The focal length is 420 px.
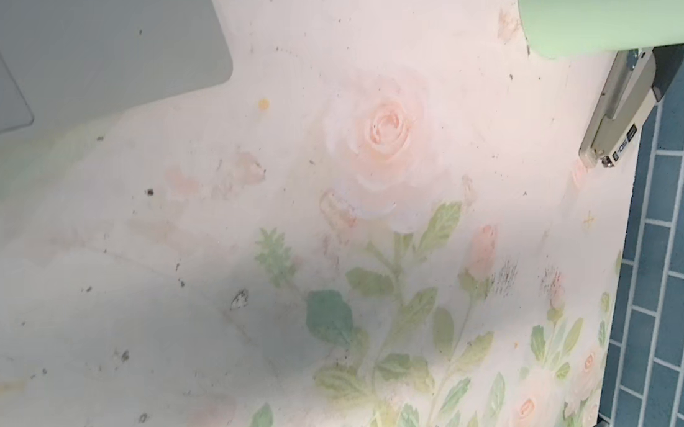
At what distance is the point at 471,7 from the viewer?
0.310 m

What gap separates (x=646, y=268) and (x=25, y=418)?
678 mm

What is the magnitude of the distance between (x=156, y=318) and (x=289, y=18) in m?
0.165

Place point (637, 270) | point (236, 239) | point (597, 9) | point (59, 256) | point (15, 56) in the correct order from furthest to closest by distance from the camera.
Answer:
1. point (637, 270)
2. point (597, 9)
3. point (236, 239)
4. point (59, 256)
5. point (15, 56)

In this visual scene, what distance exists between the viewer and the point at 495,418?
43.2 centimetres

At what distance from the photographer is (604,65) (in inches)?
16.51

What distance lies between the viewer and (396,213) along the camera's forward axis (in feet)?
1.008

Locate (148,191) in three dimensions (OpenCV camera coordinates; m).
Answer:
(-0.092, -0.010, 0.224)

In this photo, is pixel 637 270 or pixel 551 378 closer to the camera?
pixel 551 378

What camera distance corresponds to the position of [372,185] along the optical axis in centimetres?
29.1

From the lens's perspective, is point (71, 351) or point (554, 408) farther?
point (554, 408)

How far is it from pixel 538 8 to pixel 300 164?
0.219 metres

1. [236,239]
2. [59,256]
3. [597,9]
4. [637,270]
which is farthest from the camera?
[637,270]

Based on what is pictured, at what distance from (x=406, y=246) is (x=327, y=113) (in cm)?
11.5

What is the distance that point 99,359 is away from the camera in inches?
8.75

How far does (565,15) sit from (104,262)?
0.329 meters

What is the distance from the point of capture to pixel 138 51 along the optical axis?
0.203m

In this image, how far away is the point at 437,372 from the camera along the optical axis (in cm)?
36.6

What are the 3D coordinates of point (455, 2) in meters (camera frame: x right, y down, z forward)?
(0.085, -0.146, 0.301)

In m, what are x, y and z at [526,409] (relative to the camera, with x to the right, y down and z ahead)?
(0.222, 0.220, 0.467)

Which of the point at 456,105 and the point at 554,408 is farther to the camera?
the point at 554,408

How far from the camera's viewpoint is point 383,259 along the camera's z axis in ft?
1.013

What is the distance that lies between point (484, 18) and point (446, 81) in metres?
0.061
